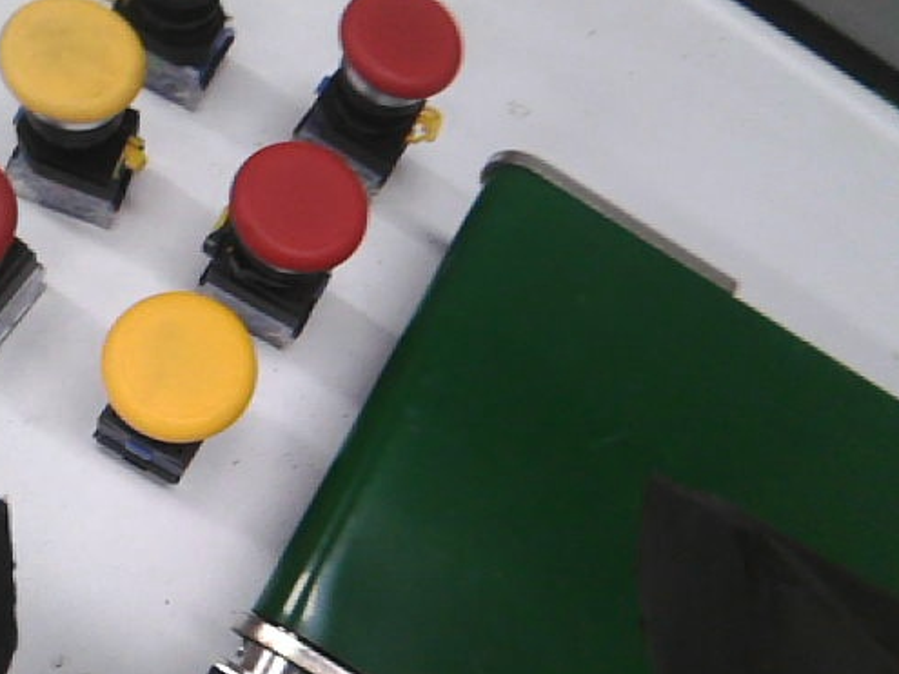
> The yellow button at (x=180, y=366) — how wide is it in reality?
~3.6 cm.
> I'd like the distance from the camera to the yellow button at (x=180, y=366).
~21.6 cm.
